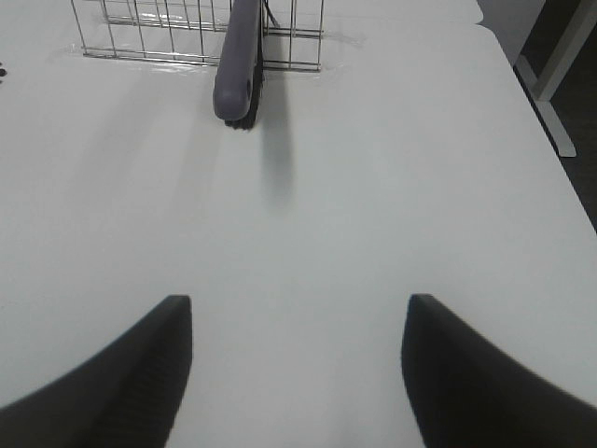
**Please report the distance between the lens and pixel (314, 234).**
0.434 meters

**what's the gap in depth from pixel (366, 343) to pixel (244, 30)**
0.067 meters

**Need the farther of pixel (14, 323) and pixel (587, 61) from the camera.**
Pixel (587, 61)

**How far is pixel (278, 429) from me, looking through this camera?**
0.323 meters

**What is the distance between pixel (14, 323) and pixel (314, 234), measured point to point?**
0.252 meters

